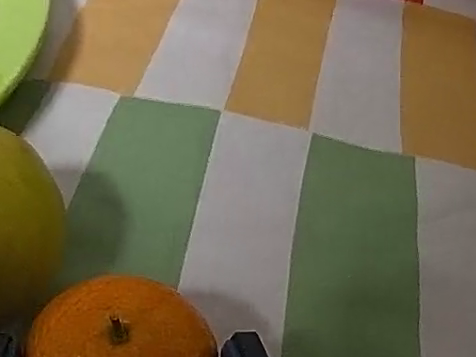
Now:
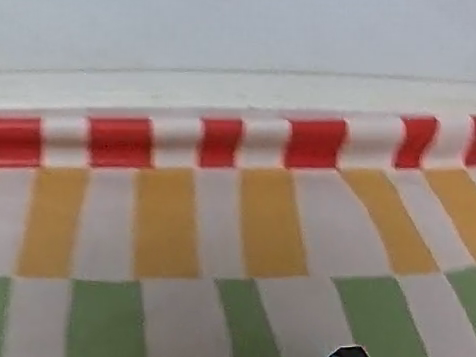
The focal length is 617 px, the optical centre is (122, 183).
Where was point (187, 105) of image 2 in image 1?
out of view
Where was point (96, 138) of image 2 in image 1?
out of view
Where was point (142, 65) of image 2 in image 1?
out of view
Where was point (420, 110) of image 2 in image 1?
out of view
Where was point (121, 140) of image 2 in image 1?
out of view
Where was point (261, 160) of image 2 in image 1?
out of view
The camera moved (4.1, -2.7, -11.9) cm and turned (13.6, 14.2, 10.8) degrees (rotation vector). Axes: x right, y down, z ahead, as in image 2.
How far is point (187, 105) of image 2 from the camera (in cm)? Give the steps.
In image 1: out of view, so can't triangulate
Depth by eye: about 41.6 cm
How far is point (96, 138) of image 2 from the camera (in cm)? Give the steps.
In image 1: out of view, so can't triangulate
Depth by eye: about 40.8 cm
